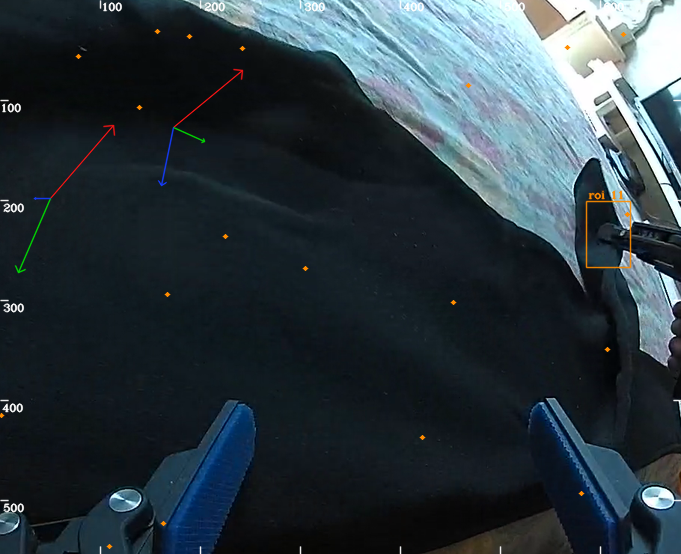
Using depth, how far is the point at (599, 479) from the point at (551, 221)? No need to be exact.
40 cm

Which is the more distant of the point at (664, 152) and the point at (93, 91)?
The point at (664, 152)

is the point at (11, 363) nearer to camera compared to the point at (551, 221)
Yes

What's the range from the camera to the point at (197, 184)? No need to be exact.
15 cm

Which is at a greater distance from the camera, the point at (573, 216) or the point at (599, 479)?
The point at (573, 216)

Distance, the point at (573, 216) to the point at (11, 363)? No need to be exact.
54 cm

